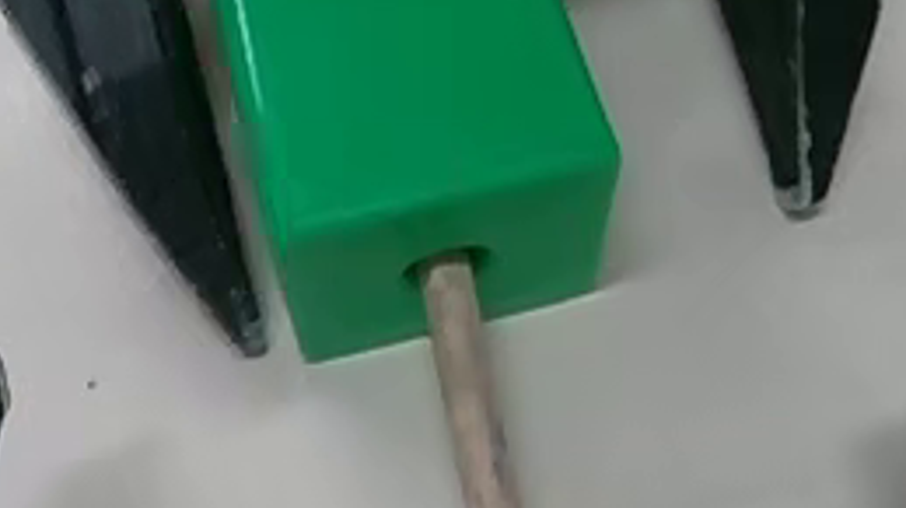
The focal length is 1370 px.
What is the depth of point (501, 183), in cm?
11.0
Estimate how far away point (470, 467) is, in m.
0.121
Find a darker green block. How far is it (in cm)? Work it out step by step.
Position in the image: (418, 96)
Edges: (252, 159), (588, 75)
Size in pixels = √((588 − 252)² + (159 − 75)²) = 346 px
Actual size ≈ 2.8 cm
Depth = focal length × actual size ÷ size in pixels = 1370 × 2.8 ÷ 346 = 11.1 cm
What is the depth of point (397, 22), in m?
0.115
